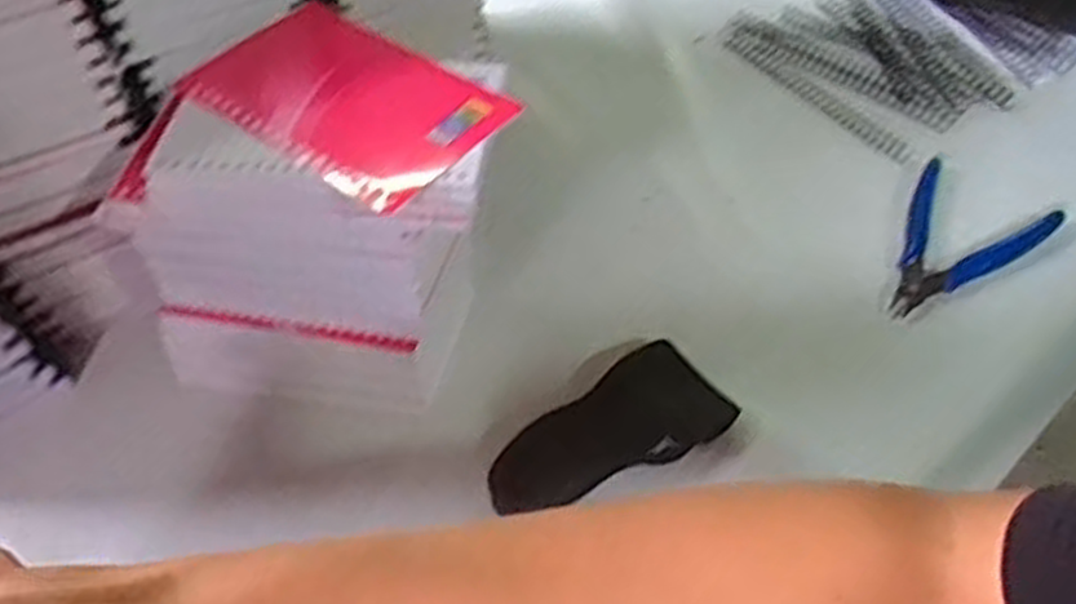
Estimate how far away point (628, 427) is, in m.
0.45
